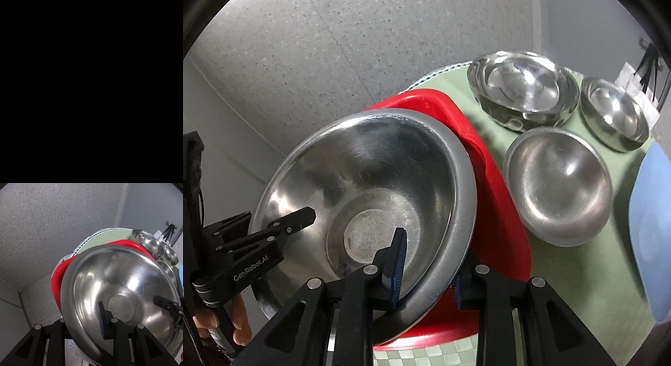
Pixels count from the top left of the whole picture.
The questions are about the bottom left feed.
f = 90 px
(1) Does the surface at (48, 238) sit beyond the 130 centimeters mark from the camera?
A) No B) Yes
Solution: A) No
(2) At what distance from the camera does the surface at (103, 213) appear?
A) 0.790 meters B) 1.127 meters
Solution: A) 0.790 meters
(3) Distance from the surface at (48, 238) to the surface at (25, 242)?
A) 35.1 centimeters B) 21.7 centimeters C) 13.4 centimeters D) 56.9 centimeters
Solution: B) 21.7 centimeters
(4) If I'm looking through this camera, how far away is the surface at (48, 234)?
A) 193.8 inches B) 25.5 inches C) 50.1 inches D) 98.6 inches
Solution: B) 25.5 inches
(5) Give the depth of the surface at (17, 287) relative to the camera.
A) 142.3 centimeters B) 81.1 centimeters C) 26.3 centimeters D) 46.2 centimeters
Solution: B) 81.1 centimeters
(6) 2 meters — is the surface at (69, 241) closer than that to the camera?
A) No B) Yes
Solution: B) Yes
